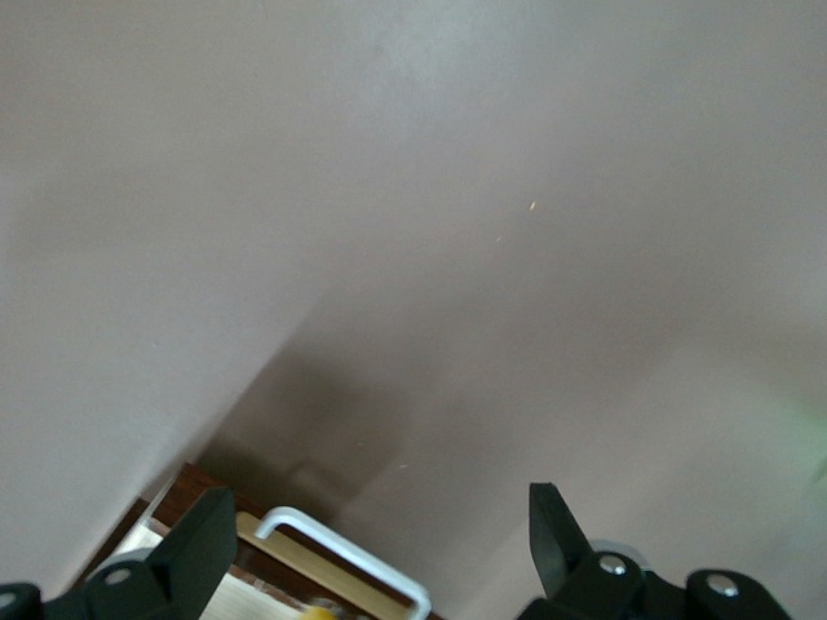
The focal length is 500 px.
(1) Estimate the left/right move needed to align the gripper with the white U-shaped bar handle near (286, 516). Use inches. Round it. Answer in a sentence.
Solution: Compared with the fingertips, the white U-shaped bar handle near (286, 516) sits off to the side by 4 in left.
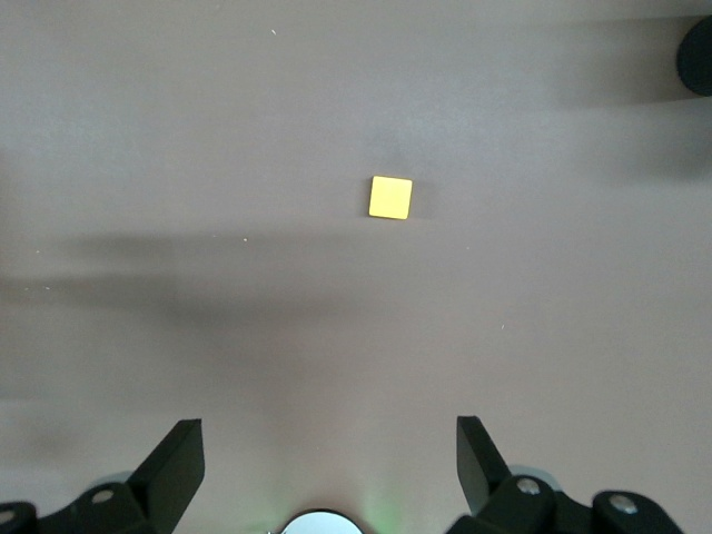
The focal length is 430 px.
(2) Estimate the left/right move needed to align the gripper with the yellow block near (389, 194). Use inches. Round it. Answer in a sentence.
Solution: Compared with the fingertips, the yellow block near (389, 194) sits off to the side by 2 in right.
